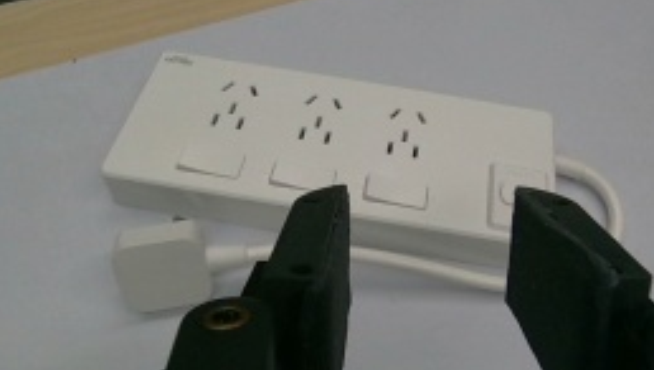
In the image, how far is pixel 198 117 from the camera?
287 mm

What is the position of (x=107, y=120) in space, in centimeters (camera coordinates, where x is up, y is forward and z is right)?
(3.5, 32.1, -11.9)

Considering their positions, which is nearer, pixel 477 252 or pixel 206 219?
pixel 477 252

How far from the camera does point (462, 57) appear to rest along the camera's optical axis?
0.348m

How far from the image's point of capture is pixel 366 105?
291mm

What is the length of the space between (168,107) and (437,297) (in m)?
0.164

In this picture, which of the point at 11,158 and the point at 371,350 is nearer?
the point at 371,350

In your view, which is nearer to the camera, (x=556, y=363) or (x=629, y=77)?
(x=556, y=363)

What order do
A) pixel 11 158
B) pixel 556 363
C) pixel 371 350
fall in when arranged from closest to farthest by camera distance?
pixel 556 363 < pixel 371 350 < pixel 11 158

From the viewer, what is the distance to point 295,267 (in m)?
0.084

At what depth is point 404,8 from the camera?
1.234ft

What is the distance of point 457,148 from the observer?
273 mm

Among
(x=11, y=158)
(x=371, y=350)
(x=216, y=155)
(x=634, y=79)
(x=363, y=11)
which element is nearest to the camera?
(x=371, y=350)

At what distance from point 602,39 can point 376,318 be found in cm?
25.2

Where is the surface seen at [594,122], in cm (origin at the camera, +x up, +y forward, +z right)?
(3.7, 31.1, 15.8)

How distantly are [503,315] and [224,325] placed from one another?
199 mm

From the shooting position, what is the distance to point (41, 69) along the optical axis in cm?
34.6

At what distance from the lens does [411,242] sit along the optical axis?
255mm

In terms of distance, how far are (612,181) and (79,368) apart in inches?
10.80

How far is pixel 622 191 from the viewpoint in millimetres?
281

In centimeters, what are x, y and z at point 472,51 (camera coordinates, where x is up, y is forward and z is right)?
(8.5, 35.0, 9.4)

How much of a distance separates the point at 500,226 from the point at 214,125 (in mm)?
148

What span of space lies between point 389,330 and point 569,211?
16.2 cm
